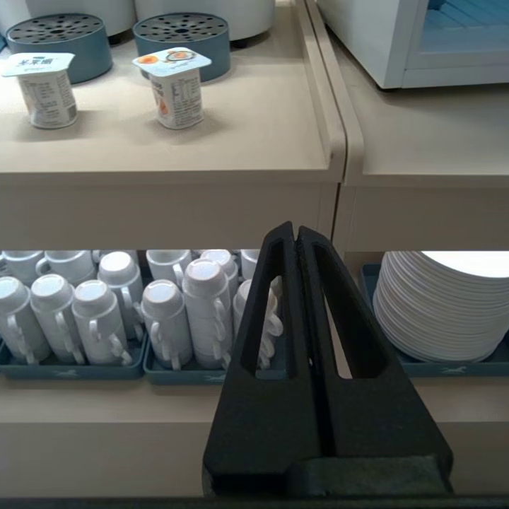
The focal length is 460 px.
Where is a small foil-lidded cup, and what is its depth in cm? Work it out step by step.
Pixel: (172, 66)
Endpoints: (166, 49), (198, 122)
Size in pixels = √((198 − 166)² + (122 − 49)²) = 80 px
Physical size ≈ 7.9 cm
Distance = focal length × physical size ÷ size in pixels = 460 × 7.9 ÷ 80 = 45.4 cm
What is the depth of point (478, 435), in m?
0.815
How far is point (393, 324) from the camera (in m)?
0.843
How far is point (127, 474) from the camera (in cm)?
93.2
